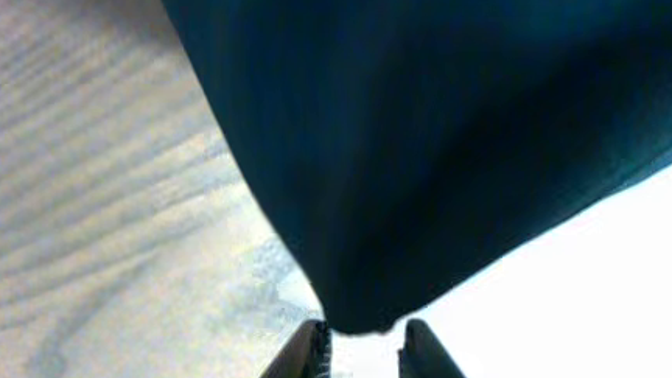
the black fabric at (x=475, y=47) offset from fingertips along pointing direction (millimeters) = 60
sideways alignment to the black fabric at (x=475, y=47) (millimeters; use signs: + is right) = 31
